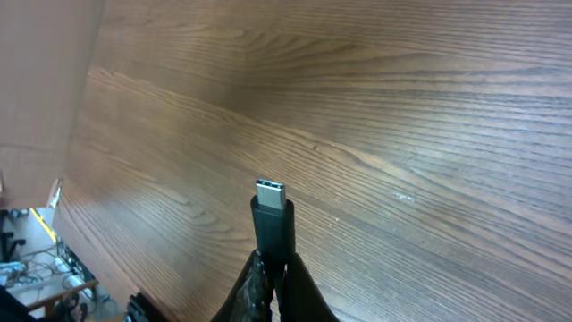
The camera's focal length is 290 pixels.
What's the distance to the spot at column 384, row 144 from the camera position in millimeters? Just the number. 317
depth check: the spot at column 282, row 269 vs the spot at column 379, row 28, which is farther spot at column 379, row 28
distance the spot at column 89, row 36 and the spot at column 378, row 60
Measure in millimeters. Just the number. 680
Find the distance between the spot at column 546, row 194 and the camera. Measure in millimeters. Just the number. 244
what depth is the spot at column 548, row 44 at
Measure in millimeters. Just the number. 251
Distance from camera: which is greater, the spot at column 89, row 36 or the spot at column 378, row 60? spot at column 89, row 36
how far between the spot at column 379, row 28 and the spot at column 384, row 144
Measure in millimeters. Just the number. 134
